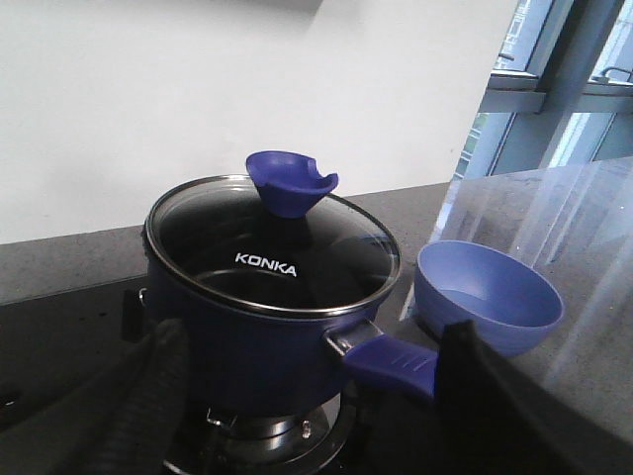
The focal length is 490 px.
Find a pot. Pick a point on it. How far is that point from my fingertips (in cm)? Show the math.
Where the fingertips would meet: pixel (315, 356), depth ≈ 11.6 cm
Pot: pixel (275, 271), depth ≈ 27.3 cm
Forward = object depth - fingertip depth = 27.3 - 11.6 = 15.7 cm
Right of the fingertips ≈ -2.3 cm
Down from the fingertips ≈ -0.3 cm
Distance = √(forward² + right² + down²) = √(15.7² + (-2.3)² + (-0.3)²) = 15.9 cm
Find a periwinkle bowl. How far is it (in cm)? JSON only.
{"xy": [467, 281], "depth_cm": 55.5}
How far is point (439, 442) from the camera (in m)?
0.384
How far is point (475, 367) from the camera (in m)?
0.093
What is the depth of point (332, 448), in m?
0.346
